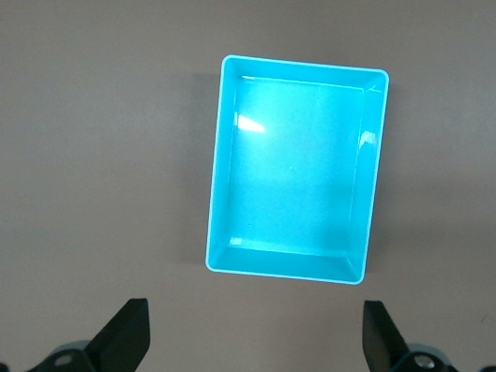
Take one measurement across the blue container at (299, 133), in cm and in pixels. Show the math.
Real size ≈ 24.8 cm
Opposite edges: (214, 162), (375, 177)
Size in the image = √((375 − 214)² + (177 − 162)²) = 162 px
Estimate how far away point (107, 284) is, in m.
0.655
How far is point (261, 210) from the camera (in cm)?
64.4
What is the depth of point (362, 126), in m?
0.623
